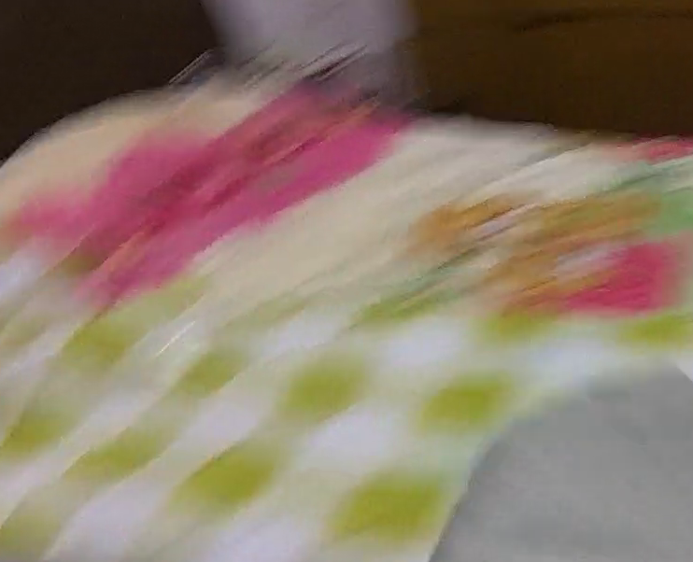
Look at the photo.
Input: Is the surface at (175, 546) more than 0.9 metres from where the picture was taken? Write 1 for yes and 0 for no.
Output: 0
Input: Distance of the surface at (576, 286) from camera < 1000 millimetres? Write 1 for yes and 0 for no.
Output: 1
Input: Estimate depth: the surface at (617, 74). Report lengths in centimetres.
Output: About 211.7 centimetres
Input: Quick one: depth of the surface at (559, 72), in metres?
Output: About 2.219 metres
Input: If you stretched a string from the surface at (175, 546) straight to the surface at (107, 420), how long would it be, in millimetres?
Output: About 196 millimetres
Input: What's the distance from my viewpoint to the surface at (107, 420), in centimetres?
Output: About 52.8 centimetres
